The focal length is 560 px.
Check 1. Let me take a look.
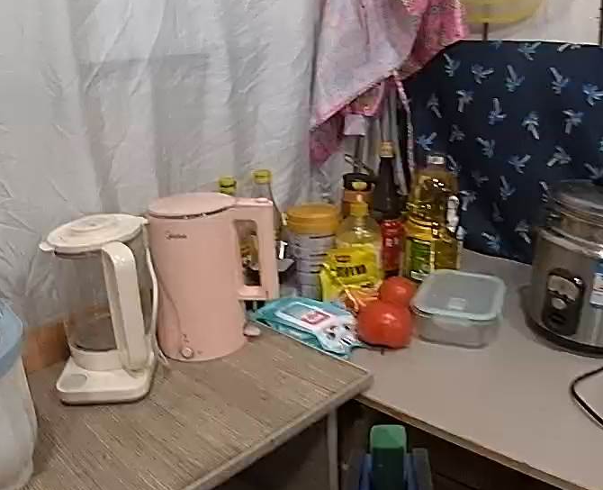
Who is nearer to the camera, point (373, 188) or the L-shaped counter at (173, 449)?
the L-shaped counter at (173, 449)

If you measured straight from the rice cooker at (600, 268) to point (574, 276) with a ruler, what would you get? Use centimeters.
4.6 centimetres

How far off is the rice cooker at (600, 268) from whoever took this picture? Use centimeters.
77.0 centimetres

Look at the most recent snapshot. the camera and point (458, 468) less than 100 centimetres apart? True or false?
true

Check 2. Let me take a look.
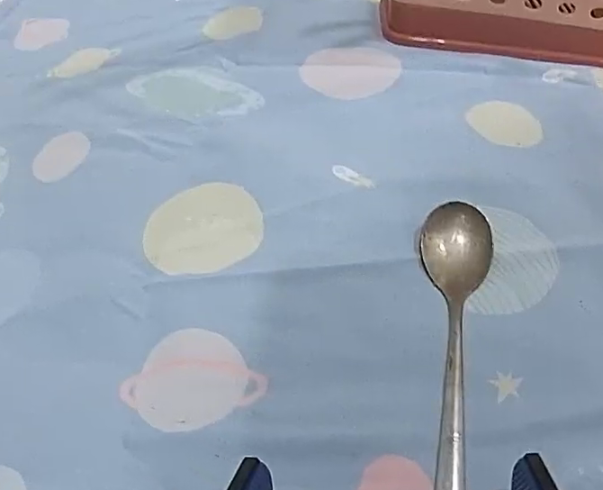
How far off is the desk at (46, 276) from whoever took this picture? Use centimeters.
19.3 centimetres

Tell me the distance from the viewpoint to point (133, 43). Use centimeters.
30.1 centimetres

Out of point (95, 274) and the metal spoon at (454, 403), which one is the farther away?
point (95, 274)

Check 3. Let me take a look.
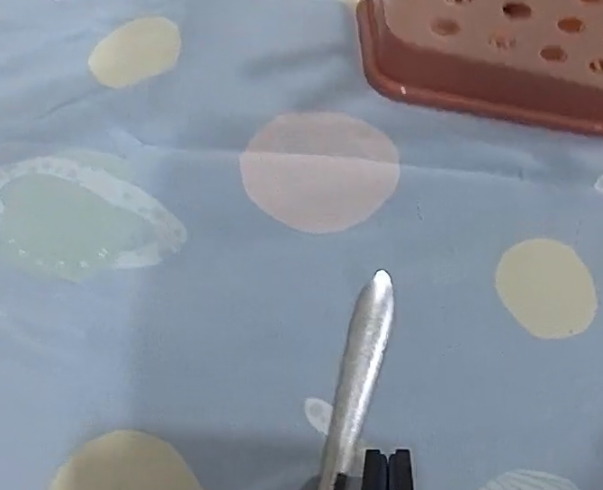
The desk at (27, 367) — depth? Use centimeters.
13.7 centimetres

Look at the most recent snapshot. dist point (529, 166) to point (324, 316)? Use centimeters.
9.1 centimetres

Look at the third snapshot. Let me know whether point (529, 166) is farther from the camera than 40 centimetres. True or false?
false

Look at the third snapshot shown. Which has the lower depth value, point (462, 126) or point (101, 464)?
point (101, 464)

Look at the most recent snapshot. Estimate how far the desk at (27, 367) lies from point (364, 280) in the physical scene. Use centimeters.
9.8 centimetres

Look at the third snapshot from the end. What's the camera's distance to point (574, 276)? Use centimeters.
80.1 centimetres

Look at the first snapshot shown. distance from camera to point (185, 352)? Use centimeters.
82.1 centimetres

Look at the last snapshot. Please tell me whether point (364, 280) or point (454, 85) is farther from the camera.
point (454, 85)

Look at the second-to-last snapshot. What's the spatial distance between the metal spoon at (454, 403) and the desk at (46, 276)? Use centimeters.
15.0 centimetres

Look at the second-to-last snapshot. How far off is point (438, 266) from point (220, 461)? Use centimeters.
9.1 centimetres

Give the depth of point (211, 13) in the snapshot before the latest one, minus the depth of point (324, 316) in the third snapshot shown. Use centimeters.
16.5 centimetres

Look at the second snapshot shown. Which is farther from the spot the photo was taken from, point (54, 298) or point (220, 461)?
point (54, 298)

